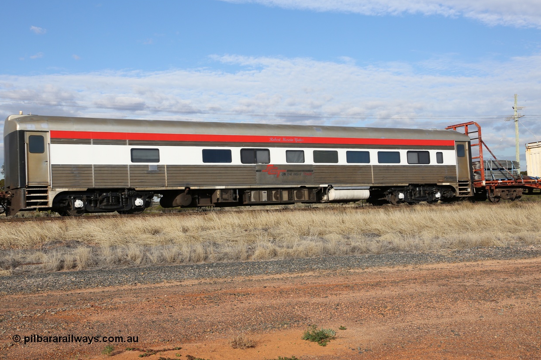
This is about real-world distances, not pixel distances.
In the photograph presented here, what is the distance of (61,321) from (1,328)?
1.75 ft

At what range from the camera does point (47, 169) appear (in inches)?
566

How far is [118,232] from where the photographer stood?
11.7 meters

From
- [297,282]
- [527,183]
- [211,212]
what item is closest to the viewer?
[297,282]

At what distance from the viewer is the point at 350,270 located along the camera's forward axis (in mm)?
7378

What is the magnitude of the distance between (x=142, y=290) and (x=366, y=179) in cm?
1376

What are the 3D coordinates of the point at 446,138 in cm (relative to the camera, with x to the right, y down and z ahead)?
(761, -178, 2053)

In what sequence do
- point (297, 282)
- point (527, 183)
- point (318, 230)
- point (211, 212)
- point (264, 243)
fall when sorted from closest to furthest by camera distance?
1. point (297, 282)
2. point (264, 243)
3. point (318, 230)
4. point (211, 212)
5. point (527, 183)

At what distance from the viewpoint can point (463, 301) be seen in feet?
17.4

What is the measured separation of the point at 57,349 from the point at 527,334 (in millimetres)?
4119

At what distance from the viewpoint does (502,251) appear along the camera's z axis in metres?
9.01

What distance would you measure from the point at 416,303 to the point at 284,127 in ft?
42.1

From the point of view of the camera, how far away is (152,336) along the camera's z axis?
432 centimetres

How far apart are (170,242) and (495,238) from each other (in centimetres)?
735

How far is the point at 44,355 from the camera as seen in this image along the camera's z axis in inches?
154

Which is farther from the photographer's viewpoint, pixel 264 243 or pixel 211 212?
pixel 211 212

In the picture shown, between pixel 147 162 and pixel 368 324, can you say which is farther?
pixel 147 162

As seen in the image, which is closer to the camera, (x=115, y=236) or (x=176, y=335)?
(x=176, y=335)

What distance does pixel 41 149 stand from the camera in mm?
14387

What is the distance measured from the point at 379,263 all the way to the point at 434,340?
12.5 ft

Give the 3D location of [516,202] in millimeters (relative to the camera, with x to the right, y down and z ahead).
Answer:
(10373, 949, 20031)

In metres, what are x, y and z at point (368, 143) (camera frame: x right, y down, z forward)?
(3.85, -1.45, 18.69)

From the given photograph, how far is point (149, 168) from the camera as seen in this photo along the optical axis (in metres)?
15.6
